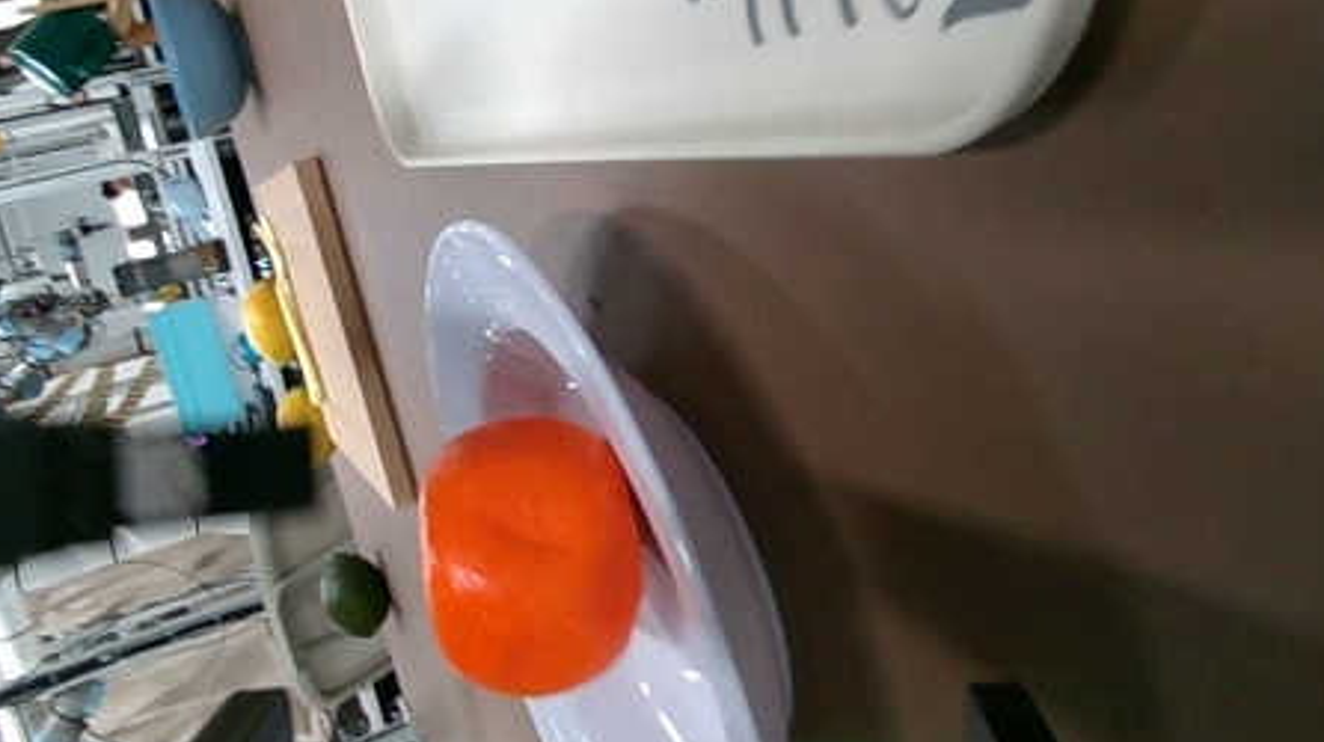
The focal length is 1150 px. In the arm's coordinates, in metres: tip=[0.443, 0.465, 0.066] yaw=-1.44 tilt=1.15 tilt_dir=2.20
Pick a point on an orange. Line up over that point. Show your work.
Orange: at (532, 538)
Spot straight below the gripper: (986, 547)
Offset right in the picture ≈ -0.096 m
Offset up in the picture ≈ -0.059 m
Picture right, in the arm's axes = (cos(yaw), sin(yaw)) = (cos(-1.44), sin(-1.44)) = (0.130, -0.991)
Picture up, in the arm's axes = (-sin(yaw), cos(yaw)) = (0.991, 0.130)
Move = offset right × picture right + offset up × picture up = -0.096 × (0.130, -0.991) + (-0.059) × (0.991, 0.130) = (-0.071, 0.087) m
Target = tip + move = (0.443, 0.465) + (-0.071, 0.087) = (0.372, 0.552) m
Length of the move = √((-0.071)² + 0.087²) = 0.112 m
Already lined up (within 0.02 m)? 0.112 ≥ 0.02, so no
